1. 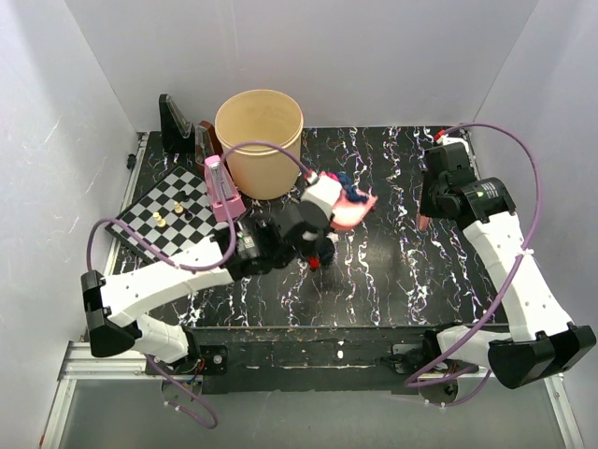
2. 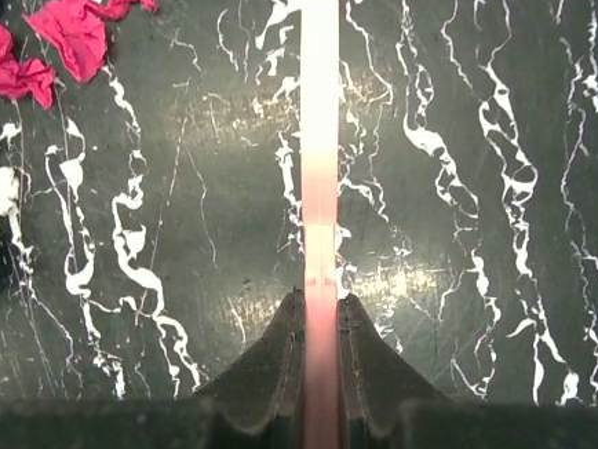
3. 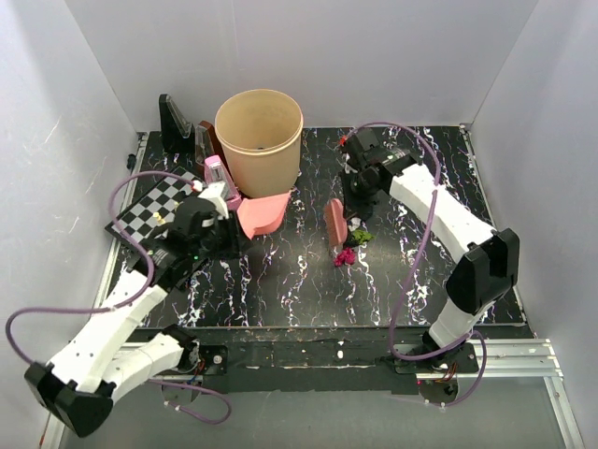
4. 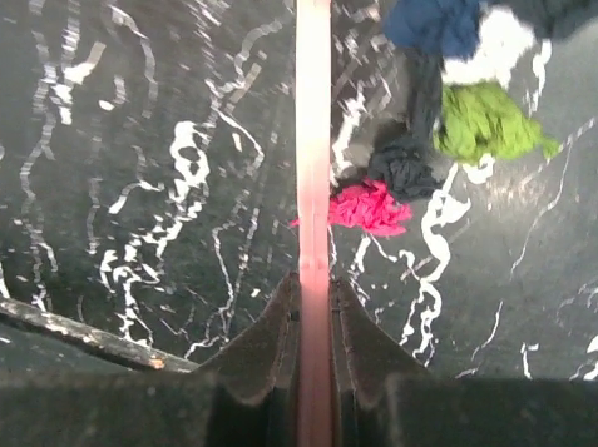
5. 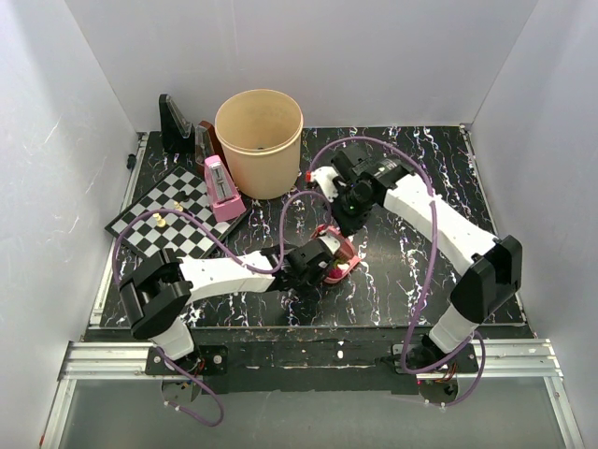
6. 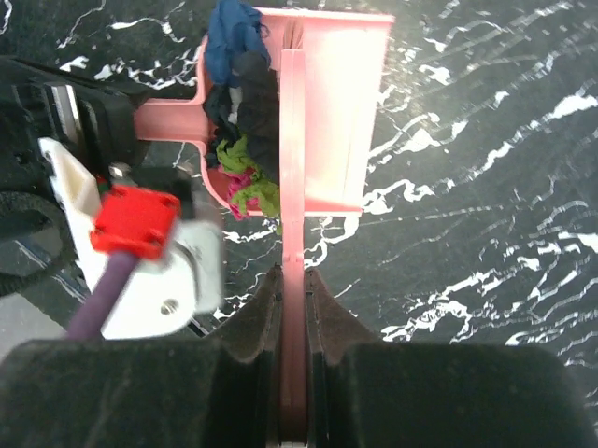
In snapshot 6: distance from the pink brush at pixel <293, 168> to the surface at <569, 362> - 413 mm
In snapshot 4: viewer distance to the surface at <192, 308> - 385 mm
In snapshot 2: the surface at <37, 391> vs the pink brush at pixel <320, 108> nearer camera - the pink brush at pixel <320, 108>
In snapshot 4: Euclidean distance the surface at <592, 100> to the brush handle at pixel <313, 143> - 210 mm
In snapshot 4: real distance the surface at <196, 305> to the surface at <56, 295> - 123 mm
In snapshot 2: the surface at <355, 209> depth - 384 mm
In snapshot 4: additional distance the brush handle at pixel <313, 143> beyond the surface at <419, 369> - 43 mm
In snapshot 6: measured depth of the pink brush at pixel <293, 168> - 122 mm
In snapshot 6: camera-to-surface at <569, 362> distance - 377 mm
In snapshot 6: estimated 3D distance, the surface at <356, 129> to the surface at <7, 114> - 202 mm
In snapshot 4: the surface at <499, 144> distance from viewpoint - 264 mm
